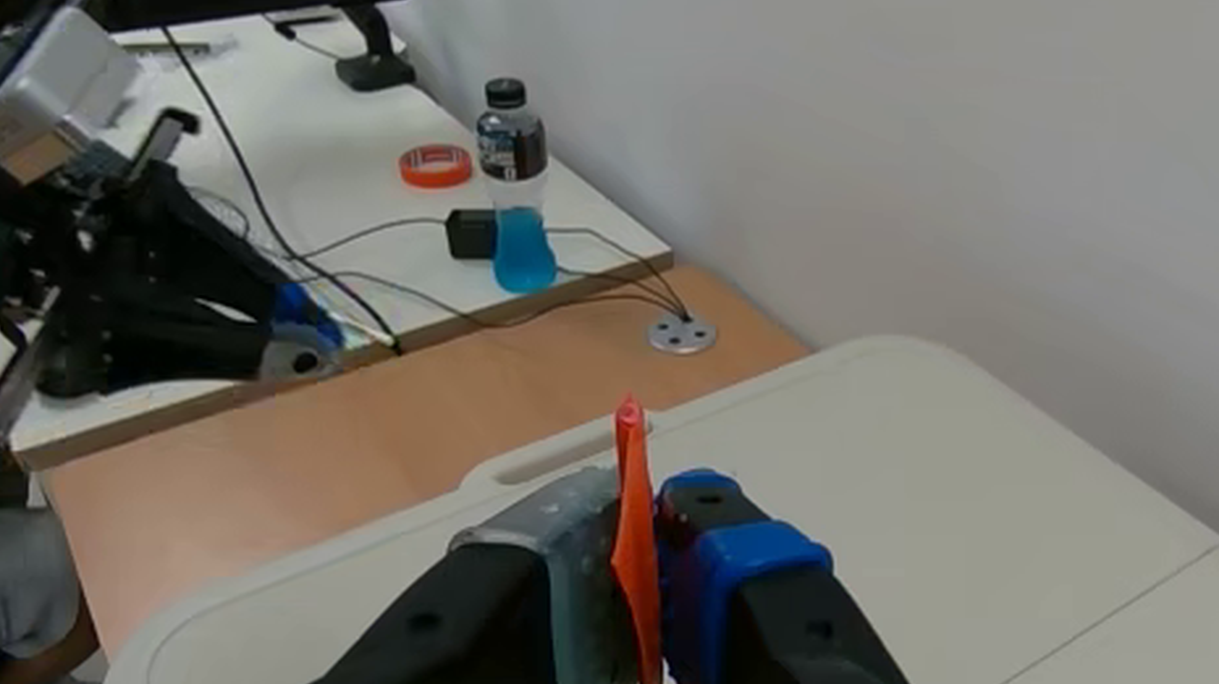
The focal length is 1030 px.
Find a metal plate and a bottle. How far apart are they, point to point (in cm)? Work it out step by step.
Metal plate: pixel (669, 334), depth ≈ 109.0 cm
Bottle: pixel (507, 132), depth ≈ 100.7 cm
Difference across the image ≈ 24.3 cm
Depth difference = 109.0 − 100.7 = 8.3 cm
Distance = √(difference across the image² + depth difference²) = √(24.3² + 8.3²) = 25.7 cm
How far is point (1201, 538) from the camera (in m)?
0.587
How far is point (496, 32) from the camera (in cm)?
138.7
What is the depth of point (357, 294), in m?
1.102
